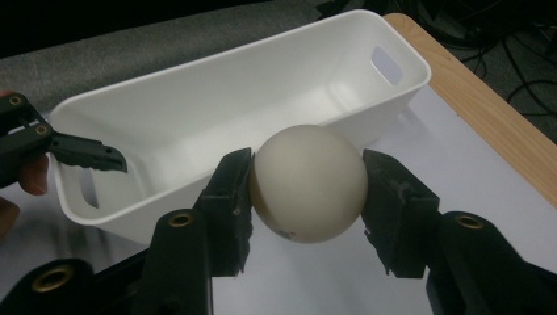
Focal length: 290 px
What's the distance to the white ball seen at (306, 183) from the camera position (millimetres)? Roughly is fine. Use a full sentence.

The camera sees the white ball seen at (306, 183) at a depth of 84 millimeters.

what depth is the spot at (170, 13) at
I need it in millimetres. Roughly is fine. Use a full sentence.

Measured from the camera, the spot at (170, 13) is 1153 millimeters away.

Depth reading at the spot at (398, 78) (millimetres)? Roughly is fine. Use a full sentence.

The distance from the camera to the spot at (398, 78) comes out to 302 millimeters.

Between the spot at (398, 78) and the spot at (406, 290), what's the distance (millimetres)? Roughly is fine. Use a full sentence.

The segment joining the spot at (398, 78) and the spot at (406, 290) has a length of 207 millimeters.

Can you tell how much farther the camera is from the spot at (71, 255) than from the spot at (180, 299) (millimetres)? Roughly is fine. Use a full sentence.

The camera's distance to the spot at (71, 255) is greater than its distance to the spot at (180, 299) by 189 millimeters.

